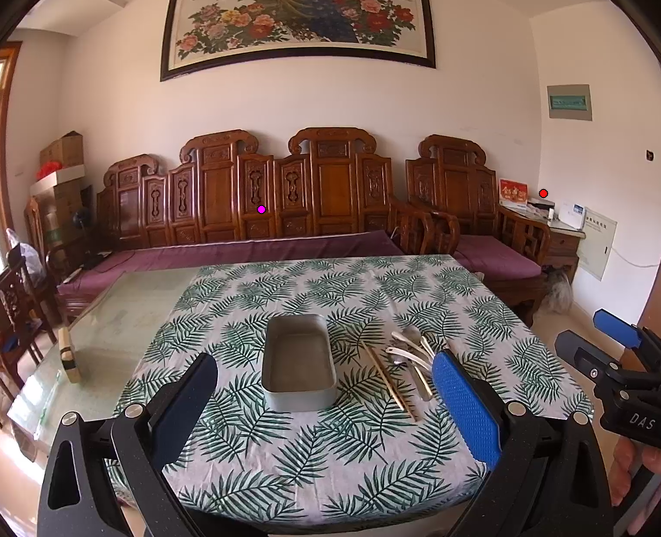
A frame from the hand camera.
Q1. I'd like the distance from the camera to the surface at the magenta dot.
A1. ~1508 millimetres

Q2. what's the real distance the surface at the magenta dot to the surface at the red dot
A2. ~2162 millimetres

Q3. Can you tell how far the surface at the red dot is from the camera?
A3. ~1598 millimetres

